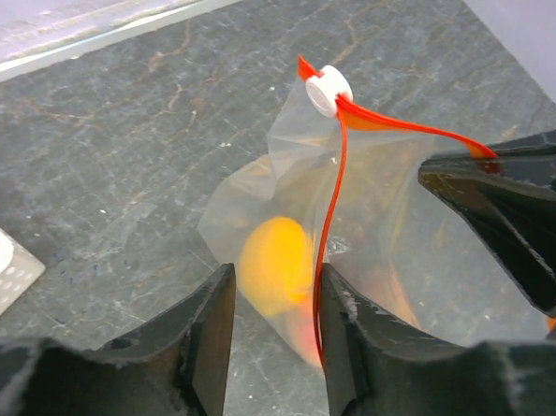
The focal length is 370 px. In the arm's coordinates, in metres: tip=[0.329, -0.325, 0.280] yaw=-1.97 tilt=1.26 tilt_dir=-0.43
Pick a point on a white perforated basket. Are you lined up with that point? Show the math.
White perforated basket: at (7, 268)
Spot straight below the gripper: (253, 330)
Error right in the picture ≈ -0.226 m
Error up in the picture ≈ 0.046 m
Picture right, in the arm's axes = (cos(yaw), sin(yaw)) = (cos(-1.97), sin(-1.97)) = (-0.389, -0.921)
Picture up, in the arm's axes = (-sin(yaw), cos(yaw)) = (0.921, -0.389)
Move = error right × picture right + error up × picture up = -0.226 × (-0.389, -0.921) + 0.046 × (0.921, -0.389) = (0.130, 0.190) m
Goal = tip + move = (0.329, -0.325) + (0.130, 0.190) = (0.459, -0.135) m
Distance to move = √(0.130² + 0.190²) = 0.230 m
Lined up (within 0.02 m)? 0.230 ≥ 0.02, so no
